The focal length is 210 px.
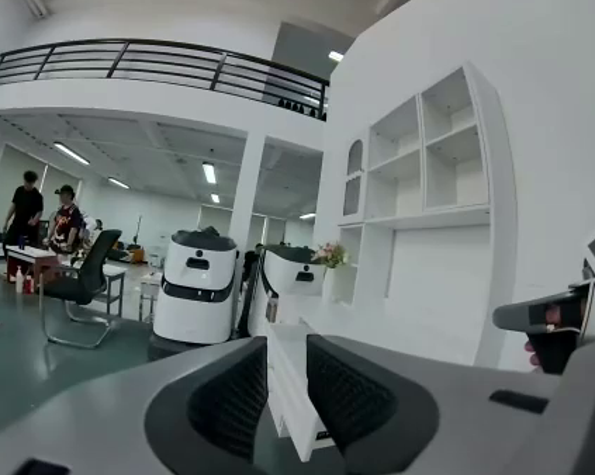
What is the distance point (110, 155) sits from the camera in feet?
11.65

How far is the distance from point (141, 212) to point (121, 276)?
3633 mm

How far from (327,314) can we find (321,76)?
13.003 ft

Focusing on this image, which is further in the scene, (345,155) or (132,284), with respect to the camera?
(132,284)

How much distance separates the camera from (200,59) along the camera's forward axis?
89.88 inches

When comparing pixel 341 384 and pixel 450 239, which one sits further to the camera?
pixel 450 239

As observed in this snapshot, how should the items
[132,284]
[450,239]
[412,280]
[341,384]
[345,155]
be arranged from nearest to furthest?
[341,384], [450,239], [412,280], [345,155], [132,284]

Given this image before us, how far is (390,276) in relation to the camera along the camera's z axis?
49.83 inches

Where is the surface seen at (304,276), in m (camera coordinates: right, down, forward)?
(0.059, 0.321, 1.742)

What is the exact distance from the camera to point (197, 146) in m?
3.30

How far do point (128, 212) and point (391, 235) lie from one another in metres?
6.30

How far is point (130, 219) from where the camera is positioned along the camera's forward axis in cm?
482.5

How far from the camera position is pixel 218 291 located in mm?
1503

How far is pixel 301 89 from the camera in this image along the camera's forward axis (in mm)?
2836

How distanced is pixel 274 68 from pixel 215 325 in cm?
339.3

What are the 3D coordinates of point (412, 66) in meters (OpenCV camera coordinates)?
(0.851, -1.236, 1.200)

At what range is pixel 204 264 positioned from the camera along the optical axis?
1451 mm

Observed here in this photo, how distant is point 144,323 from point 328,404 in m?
2.66

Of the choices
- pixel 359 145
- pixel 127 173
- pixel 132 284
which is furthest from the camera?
pixel 127 173

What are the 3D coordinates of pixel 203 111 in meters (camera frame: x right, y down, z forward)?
(-1.112, -1.513, 2.184)

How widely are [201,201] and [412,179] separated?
5057 mm

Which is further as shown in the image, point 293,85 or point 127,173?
point 127,173

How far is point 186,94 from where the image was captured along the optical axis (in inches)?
83.23
